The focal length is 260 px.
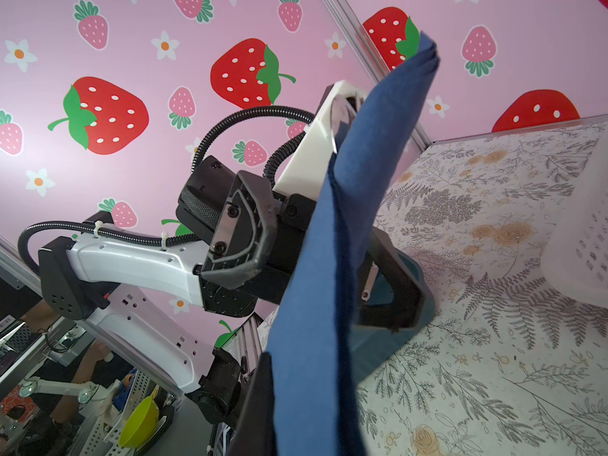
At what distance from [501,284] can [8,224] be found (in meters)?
0.99

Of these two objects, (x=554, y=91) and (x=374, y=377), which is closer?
(x=374, y=377)

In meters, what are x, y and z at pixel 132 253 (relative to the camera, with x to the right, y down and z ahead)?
(-0.197, 0.027, 0.273)

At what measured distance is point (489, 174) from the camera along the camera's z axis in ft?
1.79

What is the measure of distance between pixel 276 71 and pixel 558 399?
757 millimetres

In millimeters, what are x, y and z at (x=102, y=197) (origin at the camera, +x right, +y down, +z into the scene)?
(-513, -72, 598)

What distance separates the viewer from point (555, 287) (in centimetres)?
23.6

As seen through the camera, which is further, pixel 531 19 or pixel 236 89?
pixel 236 89

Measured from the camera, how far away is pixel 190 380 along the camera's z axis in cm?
39.1

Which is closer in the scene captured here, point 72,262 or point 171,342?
point 72,262

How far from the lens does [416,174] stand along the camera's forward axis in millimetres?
732

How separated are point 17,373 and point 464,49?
53.28 inches

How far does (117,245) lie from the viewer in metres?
0.28

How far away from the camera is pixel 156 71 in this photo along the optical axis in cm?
59.1

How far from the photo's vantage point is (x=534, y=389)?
0.930ft

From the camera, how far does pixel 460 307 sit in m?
0.39

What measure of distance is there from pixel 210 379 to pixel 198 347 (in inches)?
15.78

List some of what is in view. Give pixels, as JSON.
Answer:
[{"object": "napkin", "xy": [319, 276]}]
